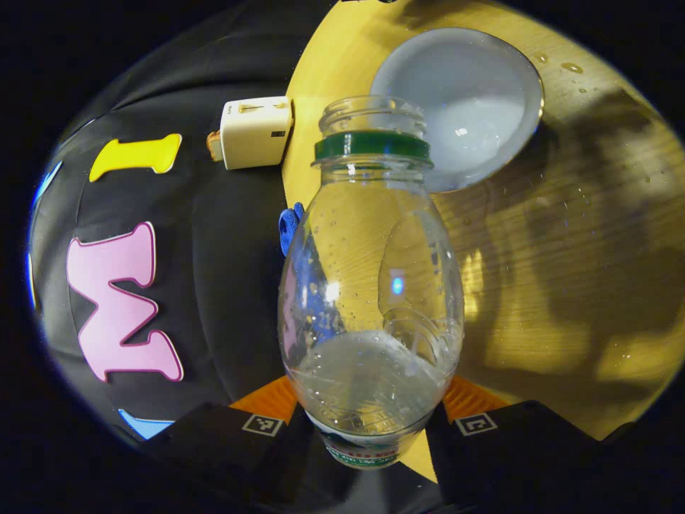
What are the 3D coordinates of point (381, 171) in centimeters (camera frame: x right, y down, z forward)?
(1.1, -2.9, 6.4)

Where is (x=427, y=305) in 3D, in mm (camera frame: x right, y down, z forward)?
(25, 16, 62)

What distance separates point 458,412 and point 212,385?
1.438 feet

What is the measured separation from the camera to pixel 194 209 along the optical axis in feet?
1.344

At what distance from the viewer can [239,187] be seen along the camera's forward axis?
472mm

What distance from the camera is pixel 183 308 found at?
1.132ft

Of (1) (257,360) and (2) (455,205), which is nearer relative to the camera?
(2) (455,205)

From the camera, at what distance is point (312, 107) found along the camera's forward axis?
30.0 centimetres

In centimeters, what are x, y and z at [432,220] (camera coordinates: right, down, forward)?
(2.8, -1.3, 6.7)

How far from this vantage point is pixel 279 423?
0.203 feet

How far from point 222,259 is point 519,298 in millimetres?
459

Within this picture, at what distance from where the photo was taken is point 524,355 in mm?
86

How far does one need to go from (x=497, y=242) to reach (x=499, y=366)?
88mm

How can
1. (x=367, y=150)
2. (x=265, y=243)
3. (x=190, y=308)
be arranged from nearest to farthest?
(x=367, y=150), (x=190, y=308), (x=265, y=243)

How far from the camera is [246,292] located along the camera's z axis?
41.3 centimetres

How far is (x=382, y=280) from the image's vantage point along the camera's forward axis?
2.42 inches

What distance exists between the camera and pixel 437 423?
61mm

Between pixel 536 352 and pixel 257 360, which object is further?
pixel 257 360

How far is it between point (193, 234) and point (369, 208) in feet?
1.506

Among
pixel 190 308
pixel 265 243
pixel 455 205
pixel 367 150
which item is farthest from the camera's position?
pixel 265 243

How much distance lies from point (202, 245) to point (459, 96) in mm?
473
